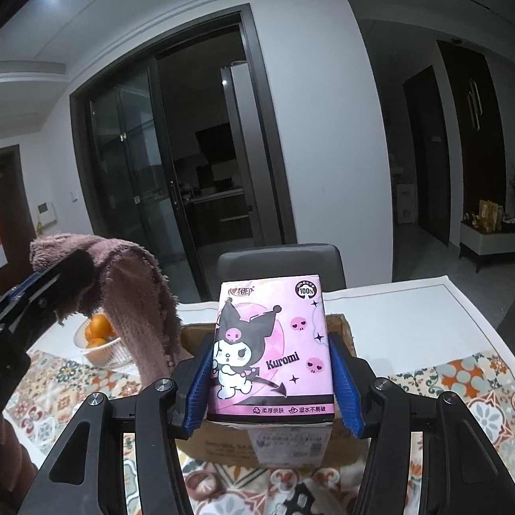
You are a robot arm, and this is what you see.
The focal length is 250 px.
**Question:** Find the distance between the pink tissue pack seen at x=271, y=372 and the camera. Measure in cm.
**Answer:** 9.1

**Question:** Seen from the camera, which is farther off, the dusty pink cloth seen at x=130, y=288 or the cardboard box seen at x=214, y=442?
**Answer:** cardboard box

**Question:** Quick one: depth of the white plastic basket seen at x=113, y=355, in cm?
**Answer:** 46.3

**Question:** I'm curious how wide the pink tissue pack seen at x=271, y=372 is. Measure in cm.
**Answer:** 4.8

